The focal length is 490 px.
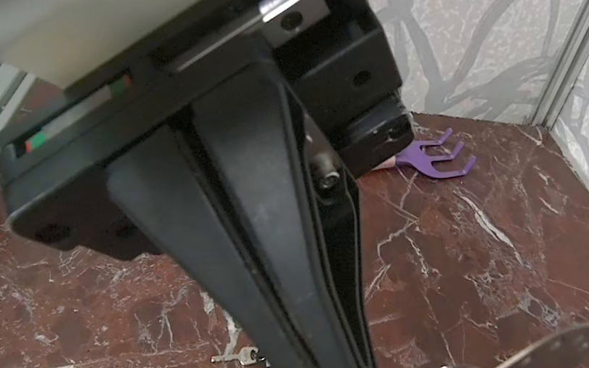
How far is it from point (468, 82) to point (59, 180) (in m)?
0.733

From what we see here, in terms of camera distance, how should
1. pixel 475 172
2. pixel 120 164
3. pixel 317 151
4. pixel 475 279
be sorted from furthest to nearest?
pixel 475 172 > pixel 475 279 > pixel 317 151 > pixel 120 164

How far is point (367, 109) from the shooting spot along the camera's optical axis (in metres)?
0.154

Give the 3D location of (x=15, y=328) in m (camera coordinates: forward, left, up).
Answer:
(0.406, 0.199, -0.101)

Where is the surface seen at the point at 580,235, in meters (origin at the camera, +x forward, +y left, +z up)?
(0.553, -0.356, -0.060)

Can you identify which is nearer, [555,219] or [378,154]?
[378,154]

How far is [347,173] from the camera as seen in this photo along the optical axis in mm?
154

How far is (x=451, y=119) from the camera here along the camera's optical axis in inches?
28.30

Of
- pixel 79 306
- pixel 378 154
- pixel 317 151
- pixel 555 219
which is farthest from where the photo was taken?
pixel 555 219

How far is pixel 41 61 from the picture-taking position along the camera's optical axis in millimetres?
122

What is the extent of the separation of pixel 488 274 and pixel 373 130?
0.396 m

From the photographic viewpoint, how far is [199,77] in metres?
0.118

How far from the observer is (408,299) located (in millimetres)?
456

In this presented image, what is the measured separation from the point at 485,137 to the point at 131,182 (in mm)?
660

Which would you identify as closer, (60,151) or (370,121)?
(60,151)

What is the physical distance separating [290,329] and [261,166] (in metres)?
0.034

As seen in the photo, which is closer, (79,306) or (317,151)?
(317,151)

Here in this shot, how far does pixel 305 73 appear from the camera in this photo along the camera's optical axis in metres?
0.135

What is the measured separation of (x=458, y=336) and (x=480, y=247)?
0.407ft

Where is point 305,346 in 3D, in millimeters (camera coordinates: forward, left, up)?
(106, -3, -33)

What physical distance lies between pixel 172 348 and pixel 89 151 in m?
0.308

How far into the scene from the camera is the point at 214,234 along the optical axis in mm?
111

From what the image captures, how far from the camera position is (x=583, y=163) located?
0.681 meters
